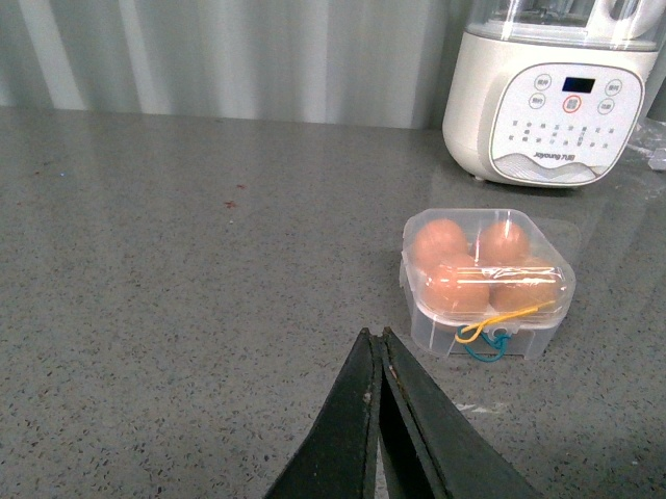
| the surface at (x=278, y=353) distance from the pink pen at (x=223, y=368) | can't see any pink pen |
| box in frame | true |
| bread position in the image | not in frame |
